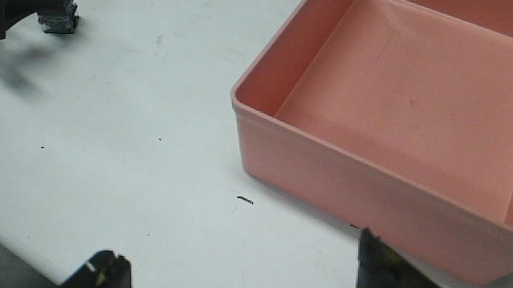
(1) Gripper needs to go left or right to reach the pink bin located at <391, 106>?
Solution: right
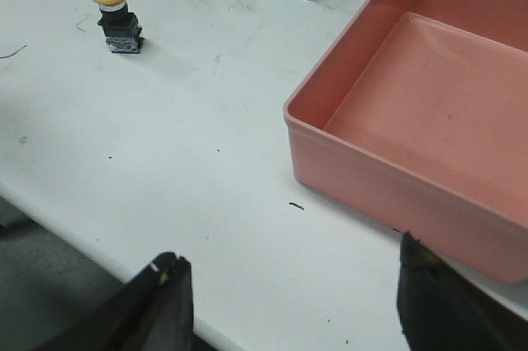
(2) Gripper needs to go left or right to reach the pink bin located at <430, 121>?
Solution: right
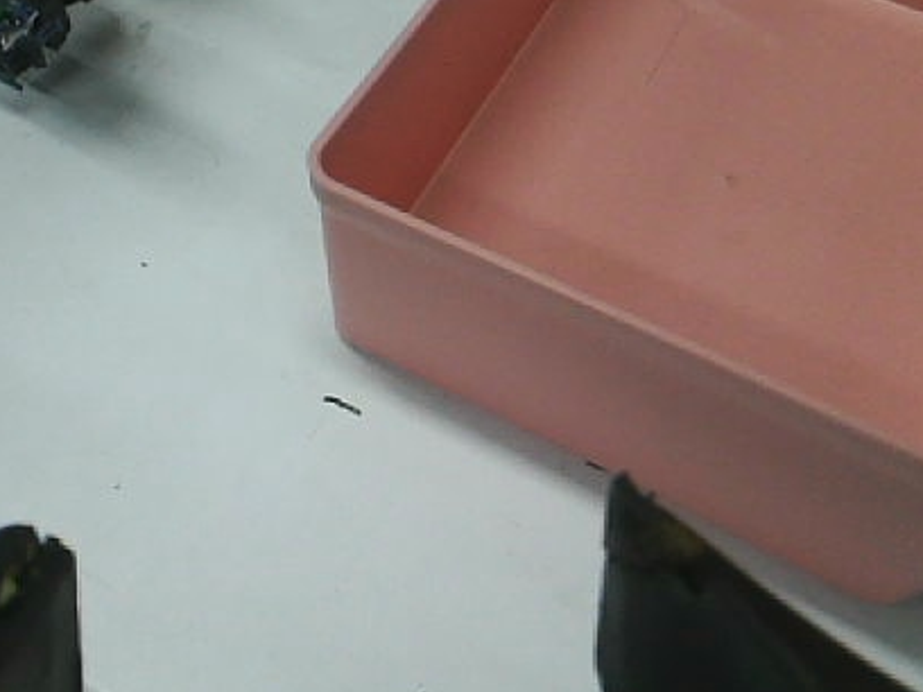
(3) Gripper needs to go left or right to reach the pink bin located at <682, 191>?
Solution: right
